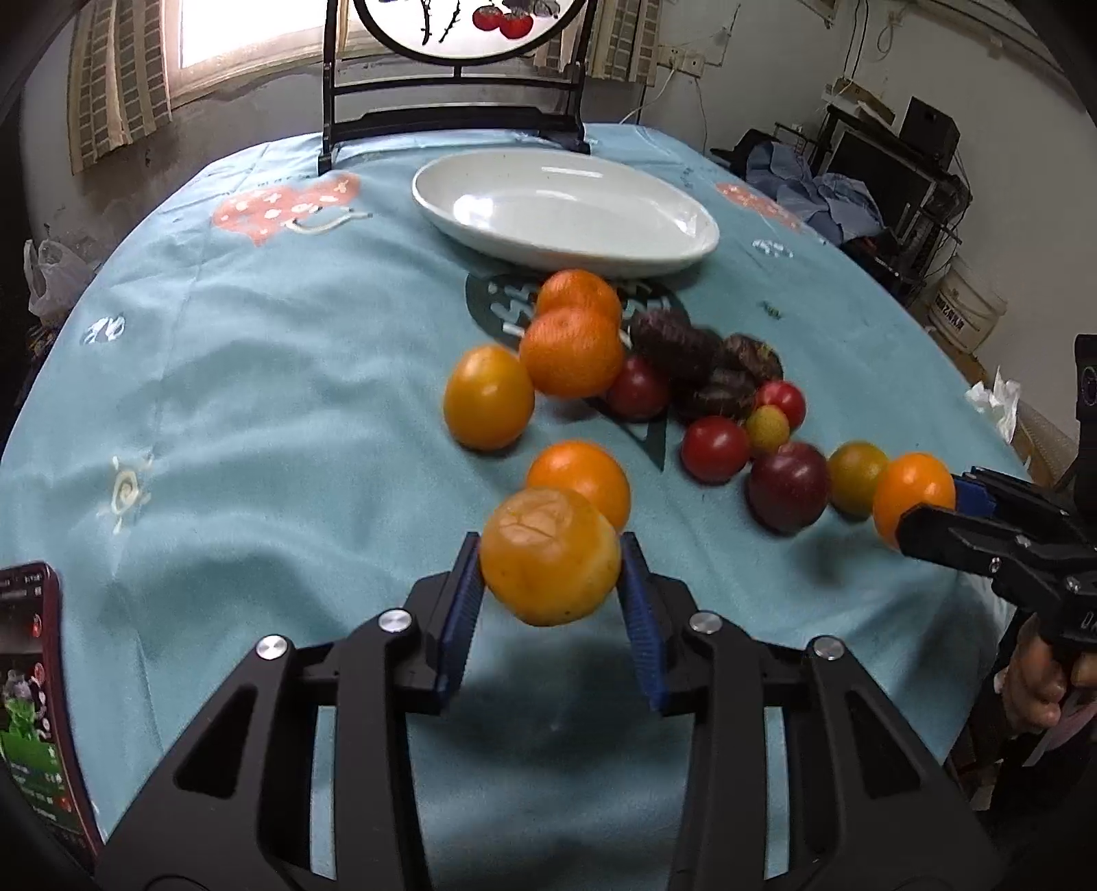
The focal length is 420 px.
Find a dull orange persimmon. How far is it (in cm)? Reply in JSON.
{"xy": [549, 557], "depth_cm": 9.8}
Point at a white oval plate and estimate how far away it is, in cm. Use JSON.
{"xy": [480, 182], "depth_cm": 34.5}
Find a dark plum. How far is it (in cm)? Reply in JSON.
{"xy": [787, 485], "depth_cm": 15.1}
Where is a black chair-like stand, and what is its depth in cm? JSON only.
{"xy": [453, 117], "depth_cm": 44.1}
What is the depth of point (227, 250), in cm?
24.3
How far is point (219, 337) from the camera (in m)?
0.187
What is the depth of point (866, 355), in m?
0.276
